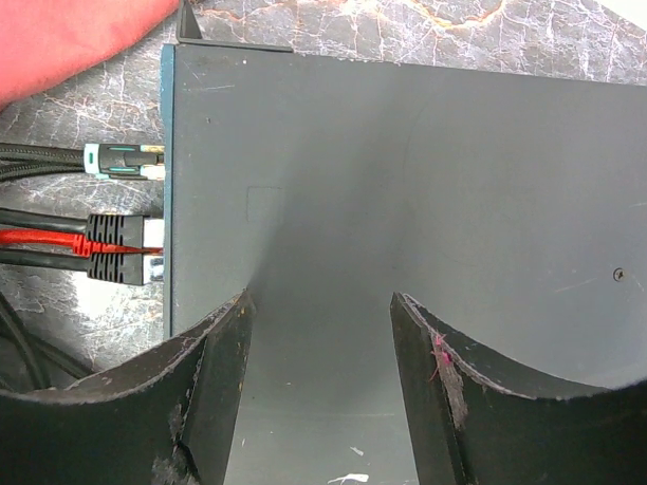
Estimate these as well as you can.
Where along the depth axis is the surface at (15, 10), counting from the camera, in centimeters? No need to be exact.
16 centimeters
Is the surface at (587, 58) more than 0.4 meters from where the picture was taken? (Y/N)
N
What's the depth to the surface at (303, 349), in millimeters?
160 millimeters
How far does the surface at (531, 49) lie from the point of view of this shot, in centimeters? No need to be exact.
21 centimeters
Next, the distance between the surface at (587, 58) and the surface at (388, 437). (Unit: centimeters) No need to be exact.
21 centimeters
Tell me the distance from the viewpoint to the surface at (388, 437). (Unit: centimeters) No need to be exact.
17 centimeters
